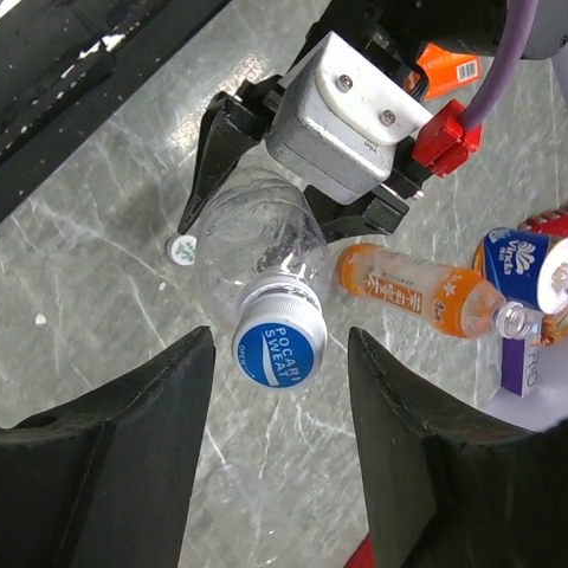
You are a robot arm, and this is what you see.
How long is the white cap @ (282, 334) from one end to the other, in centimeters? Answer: The longest measurement of the white cap @ (282, 334) is around 4.0 cm.
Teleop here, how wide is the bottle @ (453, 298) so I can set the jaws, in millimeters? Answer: In reality, the bottle @ (453, 298) is 54 mm wide.
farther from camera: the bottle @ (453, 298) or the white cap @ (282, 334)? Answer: From the camera's viewpoint, the farther of the bottle @ (453, 298) and the white cap @ (282, 334) is the bottle.
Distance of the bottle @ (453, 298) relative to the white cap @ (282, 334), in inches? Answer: A straight line from the white cap @ (282, 334) to the bottle @ (453, 298) would be 11.7 in long.
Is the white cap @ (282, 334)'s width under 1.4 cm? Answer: no
